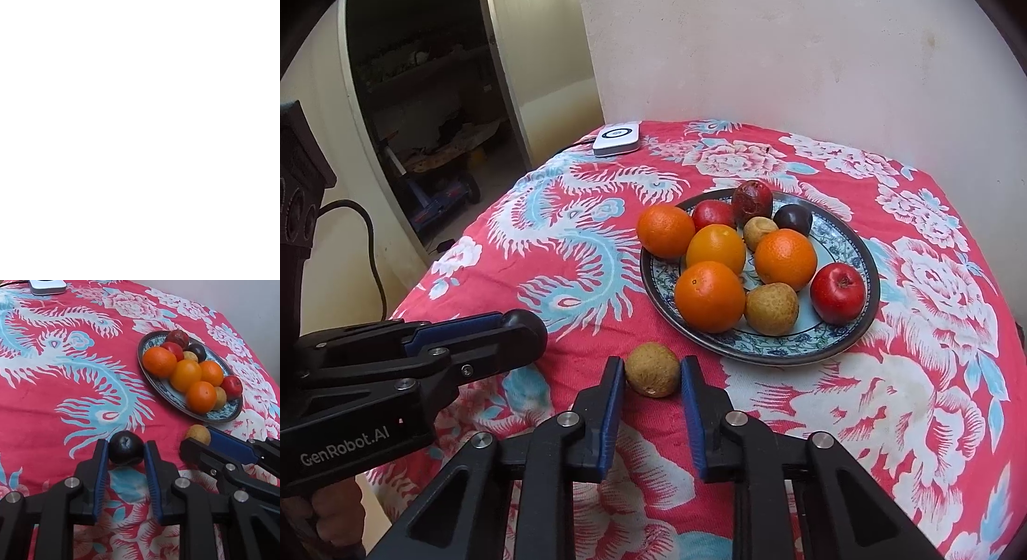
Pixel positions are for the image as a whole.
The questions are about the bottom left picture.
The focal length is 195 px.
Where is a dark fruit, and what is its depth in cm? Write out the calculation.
Position in the image: (125, 452)
Edges: (126, 430), (126, 465)
Size in pixels = 465 − 430 = 35 px
True size ≈ 2.3 cm
Distance from the camera = focal length × true size / size in pixels = 195 × 2.3 / 35 = 12.8 cm
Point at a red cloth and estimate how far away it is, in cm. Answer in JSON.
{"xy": [5, 400], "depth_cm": 14.1}
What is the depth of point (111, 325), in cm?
25.1
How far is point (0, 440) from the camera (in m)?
0.120
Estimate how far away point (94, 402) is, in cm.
16.7
